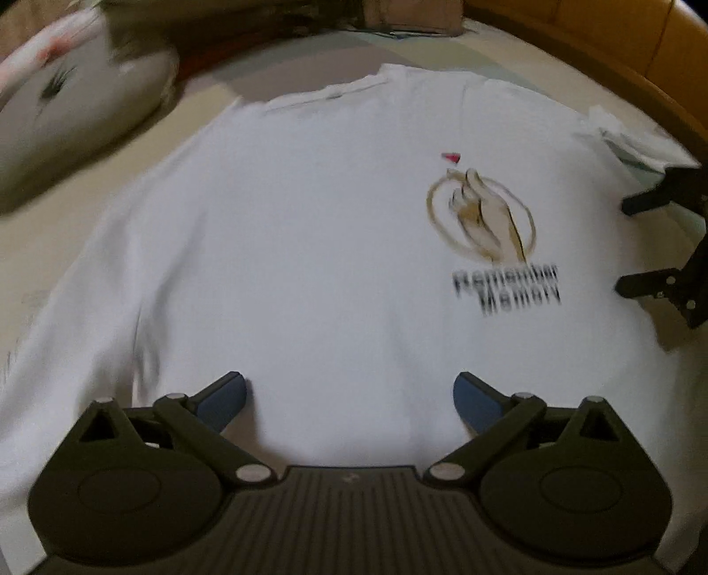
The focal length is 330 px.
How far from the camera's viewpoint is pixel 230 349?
153 millimetres

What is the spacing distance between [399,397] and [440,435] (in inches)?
0.99

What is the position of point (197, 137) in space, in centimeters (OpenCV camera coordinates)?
(-13.9, -14.4, 24.8)

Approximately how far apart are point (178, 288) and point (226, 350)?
0.170 feet

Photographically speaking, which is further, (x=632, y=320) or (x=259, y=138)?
(x=259, y=138)

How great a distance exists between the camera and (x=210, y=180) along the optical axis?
0.710ft

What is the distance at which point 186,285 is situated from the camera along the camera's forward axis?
17.1cm

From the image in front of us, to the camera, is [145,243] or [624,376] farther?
[145,243]

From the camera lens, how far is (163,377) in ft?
0.471

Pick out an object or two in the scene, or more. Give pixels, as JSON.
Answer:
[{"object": "pink flowered pillow", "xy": [40, 48]}]

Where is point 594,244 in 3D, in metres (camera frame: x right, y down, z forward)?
(0.178, -0.039, 0.194)

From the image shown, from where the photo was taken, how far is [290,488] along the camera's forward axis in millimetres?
56

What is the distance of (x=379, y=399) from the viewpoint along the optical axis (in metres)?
0.143

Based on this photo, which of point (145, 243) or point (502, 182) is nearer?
point (145, 243)

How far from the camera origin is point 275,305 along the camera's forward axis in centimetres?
16.6

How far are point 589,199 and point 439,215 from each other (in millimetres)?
152

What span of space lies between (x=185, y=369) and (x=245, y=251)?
0.248 ft

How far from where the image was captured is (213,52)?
381 mm
